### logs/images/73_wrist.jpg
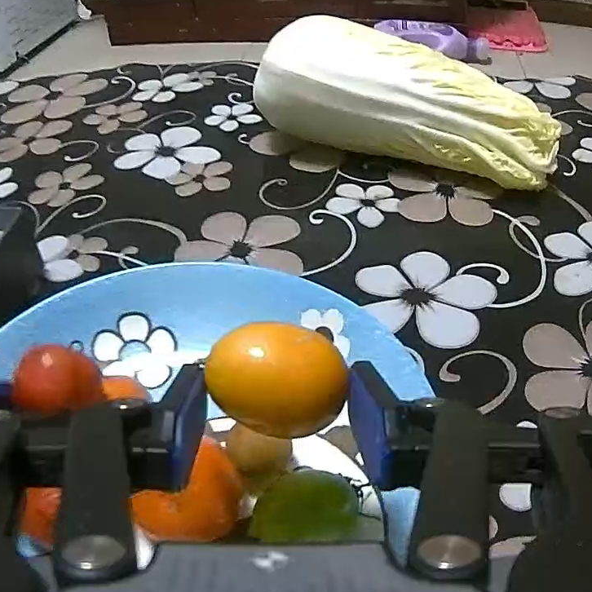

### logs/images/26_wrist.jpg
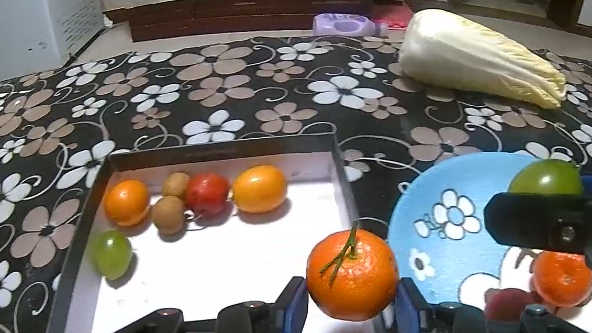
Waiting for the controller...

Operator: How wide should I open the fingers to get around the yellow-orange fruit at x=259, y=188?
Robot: 3.8 cm
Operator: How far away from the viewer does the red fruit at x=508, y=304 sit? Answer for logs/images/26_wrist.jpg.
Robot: 19.3 cm
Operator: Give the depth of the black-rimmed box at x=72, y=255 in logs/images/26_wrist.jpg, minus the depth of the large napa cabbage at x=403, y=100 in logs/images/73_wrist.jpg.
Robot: -16.8 cm
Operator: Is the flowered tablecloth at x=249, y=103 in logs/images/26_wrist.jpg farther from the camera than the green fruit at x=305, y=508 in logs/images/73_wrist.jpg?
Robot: Yes
